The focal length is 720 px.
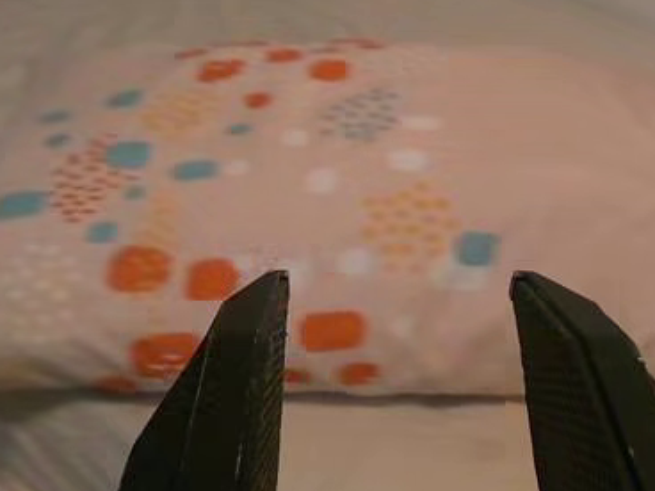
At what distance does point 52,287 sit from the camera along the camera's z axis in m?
0.411

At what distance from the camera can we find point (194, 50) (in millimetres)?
554

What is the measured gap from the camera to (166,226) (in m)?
0.424

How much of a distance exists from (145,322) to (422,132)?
0.206 metres

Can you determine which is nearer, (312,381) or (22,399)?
(312,381)

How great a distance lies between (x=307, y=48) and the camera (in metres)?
0.548

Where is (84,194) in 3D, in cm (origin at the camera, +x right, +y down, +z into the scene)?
(-14.7, -3.1, 43.7)

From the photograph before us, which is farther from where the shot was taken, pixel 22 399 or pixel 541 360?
pixel 22 399

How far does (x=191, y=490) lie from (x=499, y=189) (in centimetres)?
38.3

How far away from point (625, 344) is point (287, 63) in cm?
46.5

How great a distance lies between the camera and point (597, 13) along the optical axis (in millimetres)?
926

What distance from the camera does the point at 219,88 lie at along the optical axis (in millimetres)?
504

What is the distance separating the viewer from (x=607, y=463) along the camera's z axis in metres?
0.077

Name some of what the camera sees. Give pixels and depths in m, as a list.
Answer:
- pillow (353, 178): 0.437 m

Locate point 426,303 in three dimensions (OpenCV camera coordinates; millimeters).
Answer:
(56, 32, 413)

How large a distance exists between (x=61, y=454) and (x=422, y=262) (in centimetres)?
27.4

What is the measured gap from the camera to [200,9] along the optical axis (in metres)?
0.898

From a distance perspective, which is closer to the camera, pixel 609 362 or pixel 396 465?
pixel 609 362
